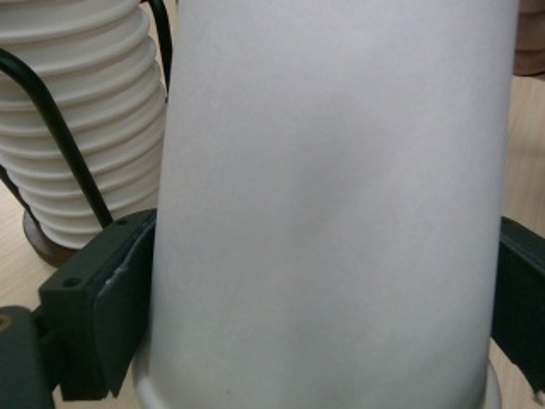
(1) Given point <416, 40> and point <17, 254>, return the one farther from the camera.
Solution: Point <17, 254>
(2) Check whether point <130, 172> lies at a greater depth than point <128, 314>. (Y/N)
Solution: Y
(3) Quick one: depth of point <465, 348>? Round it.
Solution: ~6 cm
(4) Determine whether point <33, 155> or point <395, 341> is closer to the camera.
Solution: Point <395, 341>
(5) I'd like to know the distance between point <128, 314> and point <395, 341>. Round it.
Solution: ~5 cm
